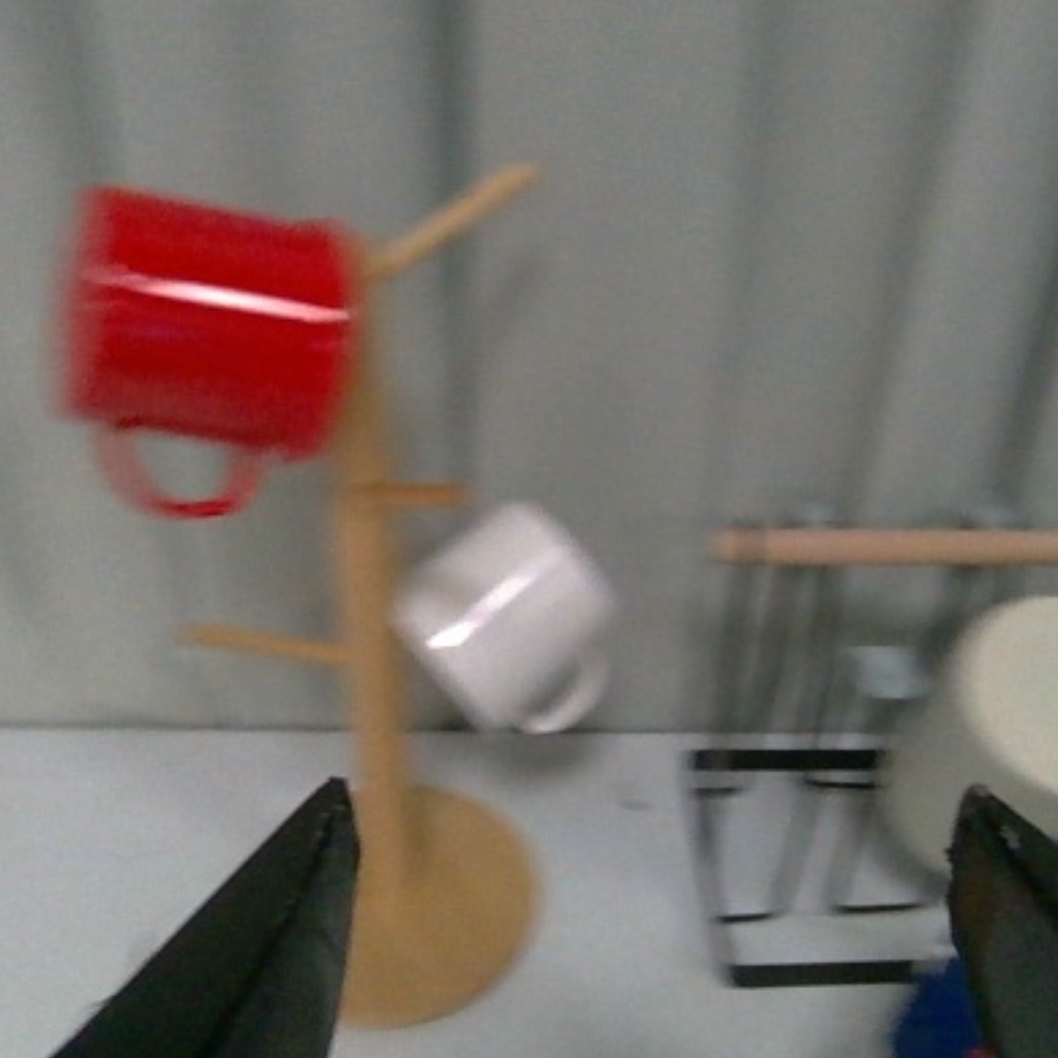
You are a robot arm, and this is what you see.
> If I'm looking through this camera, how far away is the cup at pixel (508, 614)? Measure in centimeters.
39.7 cm
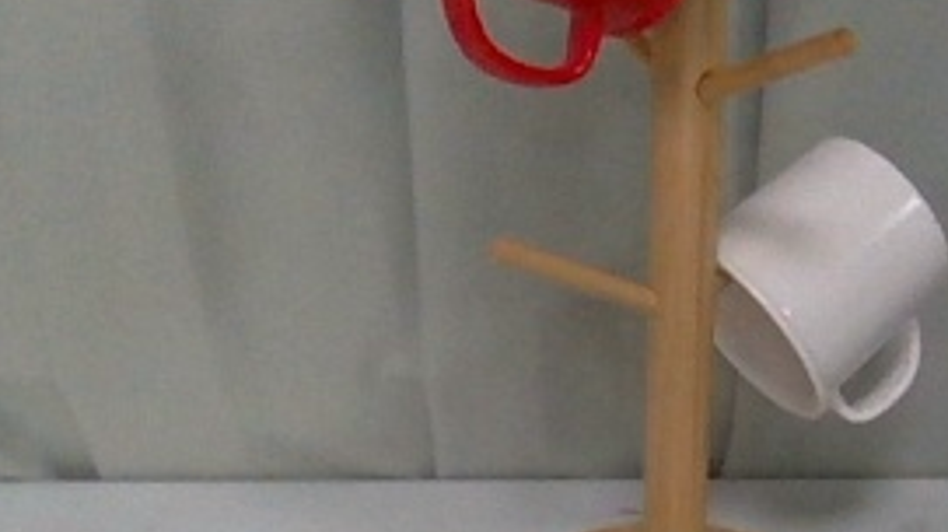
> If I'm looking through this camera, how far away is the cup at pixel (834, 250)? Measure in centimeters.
43.8 cm
